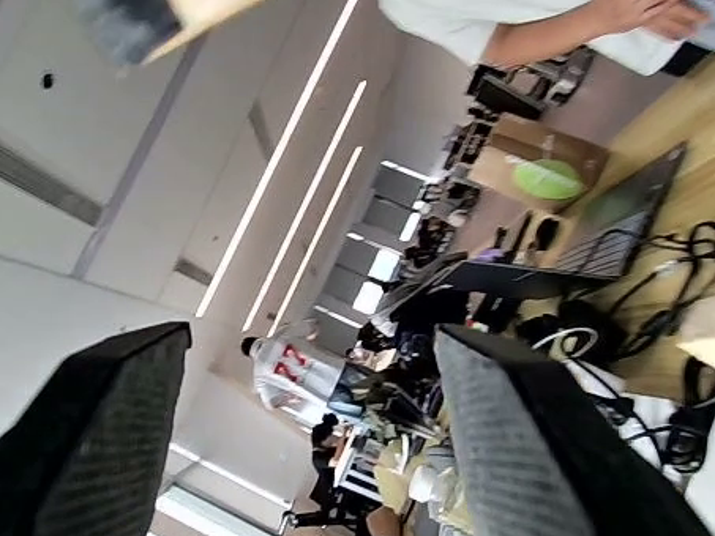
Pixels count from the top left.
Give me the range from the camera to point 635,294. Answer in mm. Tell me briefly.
The camera sees point 635,294 at a depth of 781 mm.
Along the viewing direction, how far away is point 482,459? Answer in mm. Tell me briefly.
From the lens, point 482,459 is about 78 mm away.
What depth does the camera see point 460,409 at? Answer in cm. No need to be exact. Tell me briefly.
The range from the camera to point 460,409 is 9 cm.
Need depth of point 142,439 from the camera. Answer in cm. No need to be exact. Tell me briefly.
Along the camera's viewing axis, point 142,439 is 7 cm out.
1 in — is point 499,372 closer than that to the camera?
no
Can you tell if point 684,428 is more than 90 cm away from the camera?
no
